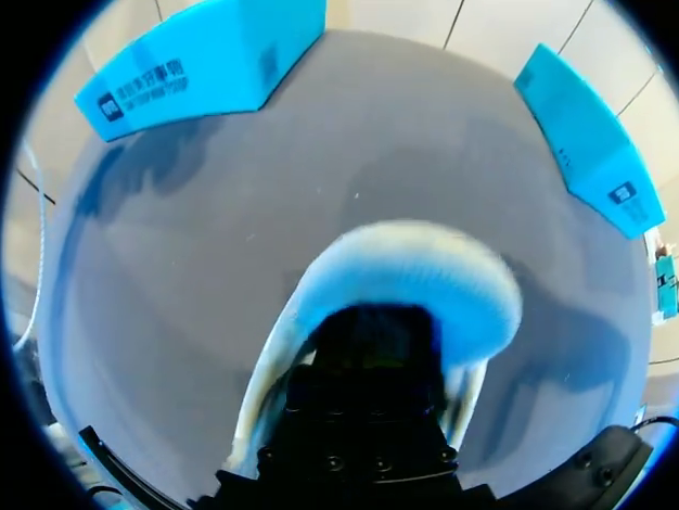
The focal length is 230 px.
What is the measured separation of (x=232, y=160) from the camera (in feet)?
0.585

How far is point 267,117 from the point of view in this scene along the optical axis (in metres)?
0.195

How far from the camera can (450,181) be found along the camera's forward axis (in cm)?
17.6

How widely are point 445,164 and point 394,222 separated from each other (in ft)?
0.278

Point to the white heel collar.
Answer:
(430, 270)

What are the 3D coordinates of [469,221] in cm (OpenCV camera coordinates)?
(10.6, -2.8, 16.5)

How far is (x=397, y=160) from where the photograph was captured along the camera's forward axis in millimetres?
180

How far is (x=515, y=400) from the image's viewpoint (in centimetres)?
12.1

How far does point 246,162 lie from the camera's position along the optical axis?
0.582ft

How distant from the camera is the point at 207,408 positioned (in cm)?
12.0

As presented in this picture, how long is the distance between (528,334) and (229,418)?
250mm

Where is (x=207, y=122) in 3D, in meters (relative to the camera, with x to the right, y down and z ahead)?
(-0.154, -0.151, 0.197)

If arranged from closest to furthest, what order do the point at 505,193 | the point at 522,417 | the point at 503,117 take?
the point at 522,417
the point at 505,193
the point at 503,117

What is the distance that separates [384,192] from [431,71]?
263mm

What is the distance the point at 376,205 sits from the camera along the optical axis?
0.546 ft

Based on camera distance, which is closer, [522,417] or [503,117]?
[522,417]

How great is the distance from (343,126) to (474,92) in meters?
0.235
